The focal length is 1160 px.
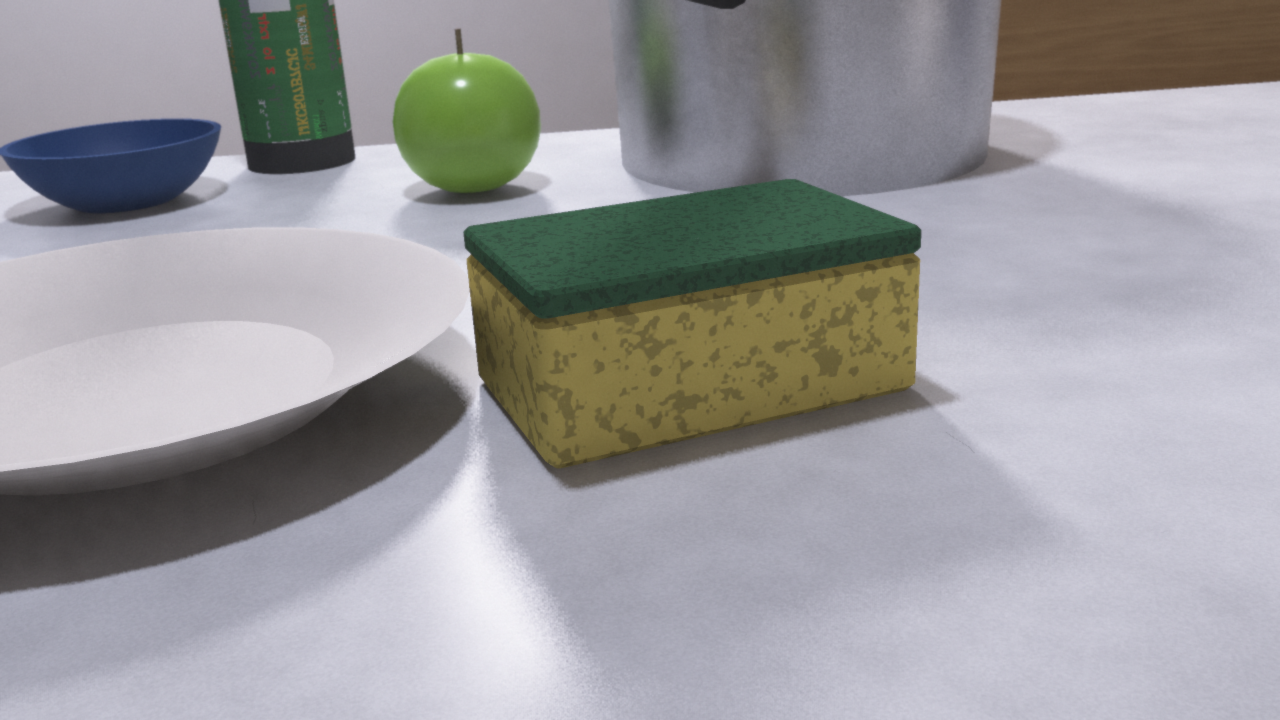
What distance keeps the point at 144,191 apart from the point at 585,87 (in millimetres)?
3451

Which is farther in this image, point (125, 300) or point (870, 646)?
point (125, 300)

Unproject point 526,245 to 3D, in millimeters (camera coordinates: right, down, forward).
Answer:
(-26, -26, 266)

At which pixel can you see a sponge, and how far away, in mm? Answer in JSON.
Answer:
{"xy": [690, 314], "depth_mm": 248}

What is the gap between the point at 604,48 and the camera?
3.842 meters

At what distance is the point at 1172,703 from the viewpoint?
0.558ft

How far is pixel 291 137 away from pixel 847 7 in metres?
0.267

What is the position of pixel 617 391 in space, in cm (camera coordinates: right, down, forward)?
(-0.5, 0.7, 24.7)

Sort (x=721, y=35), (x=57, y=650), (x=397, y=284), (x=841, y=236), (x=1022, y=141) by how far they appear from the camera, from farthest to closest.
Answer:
1. (x=1022, y=141)
2. (x=721, y=35)
3. (x=397, y=284)
4. (x=841, y=236)
5. (x=57, y=650)

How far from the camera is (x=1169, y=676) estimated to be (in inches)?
6.92

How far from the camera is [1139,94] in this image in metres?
0.638

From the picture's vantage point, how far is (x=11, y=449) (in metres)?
0.264

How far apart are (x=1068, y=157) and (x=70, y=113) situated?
290.5 centimetres

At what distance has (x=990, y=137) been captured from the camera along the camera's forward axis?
55.1 centimetres

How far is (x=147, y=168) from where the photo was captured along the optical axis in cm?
47.5

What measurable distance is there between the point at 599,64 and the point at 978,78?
3.492 metres

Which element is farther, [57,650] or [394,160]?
[394,160]

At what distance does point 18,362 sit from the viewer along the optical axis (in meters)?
0.317
